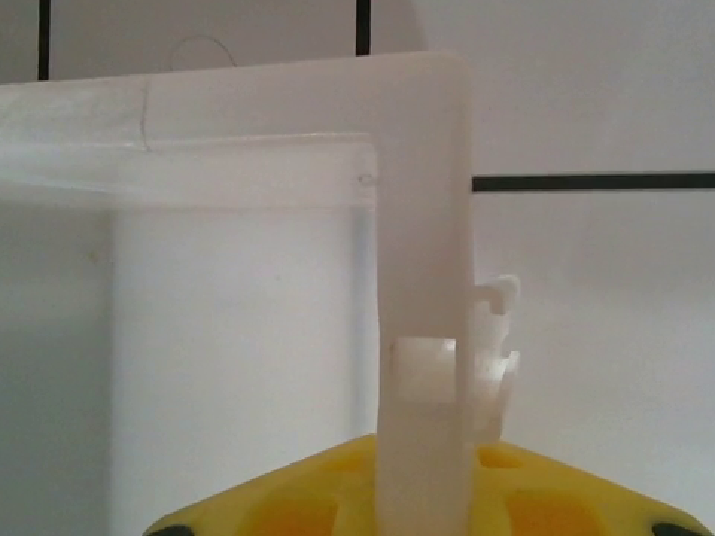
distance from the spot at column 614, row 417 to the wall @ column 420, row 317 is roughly 9 cm
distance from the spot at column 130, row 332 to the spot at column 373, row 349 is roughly 7 cm
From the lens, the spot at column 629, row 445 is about 13 cm away.
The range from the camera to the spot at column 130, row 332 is 17 cm.
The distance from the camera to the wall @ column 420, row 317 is 6 cm.
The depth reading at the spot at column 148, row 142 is 8 cm.
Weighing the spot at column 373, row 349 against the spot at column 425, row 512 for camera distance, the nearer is the spot at column 425, row 512.
